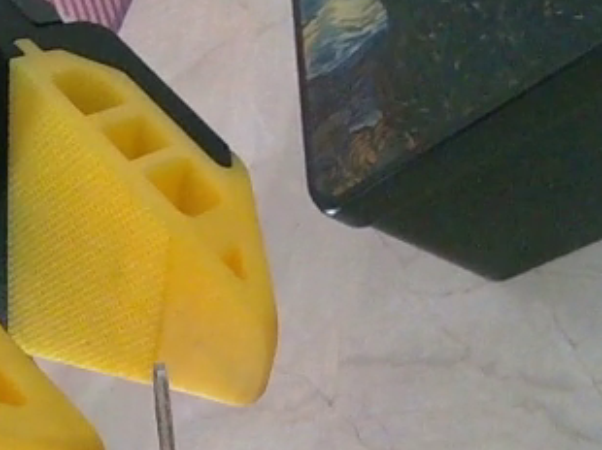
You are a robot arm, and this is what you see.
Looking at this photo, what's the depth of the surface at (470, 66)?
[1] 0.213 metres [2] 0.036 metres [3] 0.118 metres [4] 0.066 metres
[1]
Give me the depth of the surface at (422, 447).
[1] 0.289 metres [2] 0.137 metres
[1]
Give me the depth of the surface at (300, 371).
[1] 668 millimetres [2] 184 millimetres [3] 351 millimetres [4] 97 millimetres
[3]
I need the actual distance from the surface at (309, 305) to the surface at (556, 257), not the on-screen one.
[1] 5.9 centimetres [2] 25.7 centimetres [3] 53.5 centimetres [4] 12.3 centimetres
[4]
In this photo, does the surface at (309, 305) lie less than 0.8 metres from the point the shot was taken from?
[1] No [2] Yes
[2]
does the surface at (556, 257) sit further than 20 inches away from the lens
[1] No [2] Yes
[1]
